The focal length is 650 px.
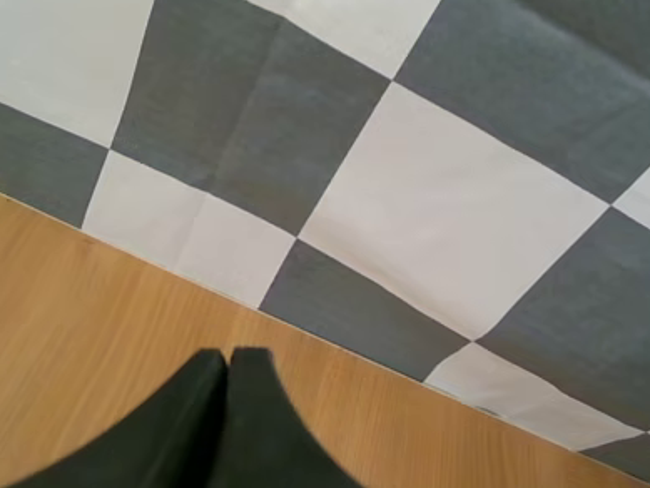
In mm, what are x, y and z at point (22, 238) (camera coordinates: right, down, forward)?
(-232, -5, 488)

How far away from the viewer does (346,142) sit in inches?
16.93

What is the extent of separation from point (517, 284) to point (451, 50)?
17.7cm

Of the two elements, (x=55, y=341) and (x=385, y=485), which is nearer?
(x=55, y=341)

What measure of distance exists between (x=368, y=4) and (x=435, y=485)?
0.364 meters

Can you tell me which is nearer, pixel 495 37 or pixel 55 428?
pixel 495 37

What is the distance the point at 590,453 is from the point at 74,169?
1.635 ft

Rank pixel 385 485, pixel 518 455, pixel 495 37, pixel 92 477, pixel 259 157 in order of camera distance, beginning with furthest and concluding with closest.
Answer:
pixel 518 455 > pixel 385 485 > pixel 259 157 > pixel 495 37 > pixel 92 477

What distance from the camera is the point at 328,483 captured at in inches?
2.80

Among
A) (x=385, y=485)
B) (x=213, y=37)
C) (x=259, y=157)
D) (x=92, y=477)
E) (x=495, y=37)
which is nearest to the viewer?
(x=92, y=477)

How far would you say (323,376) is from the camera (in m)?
0.531

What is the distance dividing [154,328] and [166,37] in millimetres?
217

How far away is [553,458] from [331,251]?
278 mm

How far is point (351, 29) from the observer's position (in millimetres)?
380

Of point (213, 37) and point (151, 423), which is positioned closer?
point (151, 423)

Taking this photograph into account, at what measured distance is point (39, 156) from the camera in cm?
48.1

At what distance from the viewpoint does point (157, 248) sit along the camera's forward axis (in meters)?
0.518

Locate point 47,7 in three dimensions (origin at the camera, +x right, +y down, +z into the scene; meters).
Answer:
(-0.183, -0.156, 0.410)

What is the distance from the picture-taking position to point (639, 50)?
0.340 m

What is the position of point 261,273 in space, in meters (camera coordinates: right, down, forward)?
(-0.051, 0.023, 0.523)

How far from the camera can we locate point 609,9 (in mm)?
331

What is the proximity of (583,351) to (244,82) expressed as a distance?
0.309 m

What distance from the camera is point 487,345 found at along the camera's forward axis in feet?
1.669
